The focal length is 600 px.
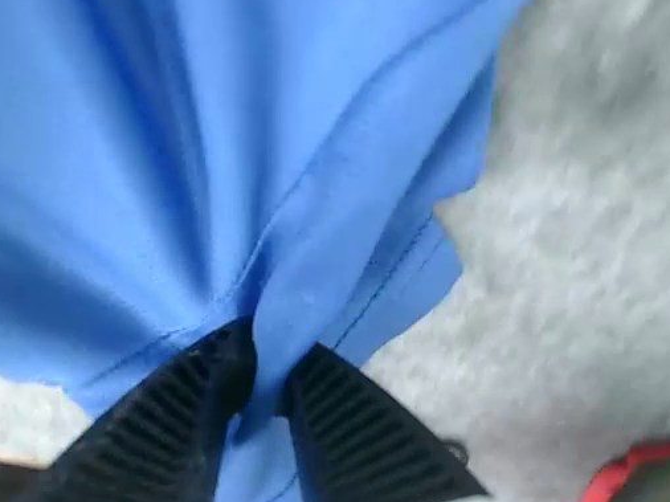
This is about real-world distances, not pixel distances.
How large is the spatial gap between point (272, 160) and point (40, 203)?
63 mm

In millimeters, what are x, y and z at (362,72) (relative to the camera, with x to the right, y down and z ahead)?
(5, -35, 119)

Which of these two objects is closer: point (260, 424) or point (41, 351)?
point (260, 424)

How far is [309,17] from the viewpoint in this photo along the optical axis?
0.11m

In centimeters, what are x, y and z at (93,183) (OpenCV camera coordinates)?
(-5.8, -1.6, 14.2)

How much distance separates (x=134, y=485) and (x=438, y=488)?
0.143ft

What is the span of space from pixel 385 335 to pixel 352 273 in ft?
0.12

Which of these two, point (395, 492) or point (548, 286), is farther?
point (548, 286)

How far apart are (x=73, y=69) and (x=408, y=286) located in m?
0.09

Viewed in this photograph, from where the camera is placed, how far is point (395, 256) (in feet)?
0.49

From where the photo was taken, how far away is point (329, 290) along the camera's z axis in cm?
13.4

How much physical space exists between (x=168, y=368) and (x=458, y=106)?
78mm

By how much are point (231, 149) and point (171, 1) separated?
0.102 feet

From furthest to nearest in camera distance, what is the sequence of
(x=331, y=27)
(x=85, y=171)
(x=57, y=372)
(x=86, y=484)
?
(x=57, y=372) → (x=85, y=171) → (x=331, y=27) → (x=86, y=484)

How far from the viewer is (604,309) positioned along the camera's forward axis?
18.2cm

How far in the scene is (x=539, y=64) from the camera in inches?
5.11

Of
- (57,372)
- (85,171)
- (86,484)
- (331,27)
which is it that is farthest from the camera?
(57,372)

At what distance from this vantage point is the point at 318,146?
128 millimetres

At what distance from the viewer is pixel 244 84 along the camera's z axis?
0.12 m

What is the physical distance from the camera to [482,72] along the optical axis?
12.3cm

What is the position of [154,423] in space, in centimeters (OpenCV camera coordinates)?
(-3.0, 2.8, 9.7)

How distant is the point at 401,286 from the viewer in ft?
0.52

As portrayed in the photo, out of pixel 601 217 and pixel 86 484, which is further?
pixel 601 217
